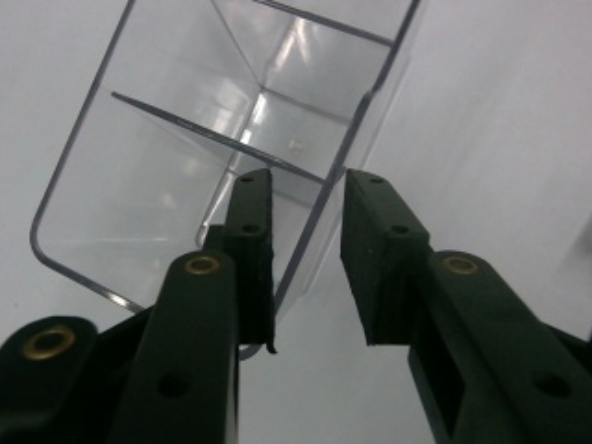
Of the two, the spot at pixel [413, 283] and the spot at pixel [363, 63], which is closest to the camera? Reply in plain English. In the depth comparison of the spot at pixel [413, 283] and the spot at pixel [363, 63], the closer one is the spot at pixel [413, 283].
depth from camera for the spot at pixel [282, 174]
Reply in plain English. The spot at pixel [282, 174] appears at a camera distance of 189 mm.
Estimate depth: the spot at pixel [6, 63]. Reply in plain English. In this image, the depth of the spot at pixel [6, 63] is roughly 217 mm.
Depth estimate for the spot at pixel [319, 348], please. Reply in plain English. The depth of the spot at pixel [319, 348] is 185 mm.
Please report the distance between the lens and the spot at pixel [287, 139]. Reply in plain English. The distance from the camera to the spot at pixel [287, 139] is 192 mm.
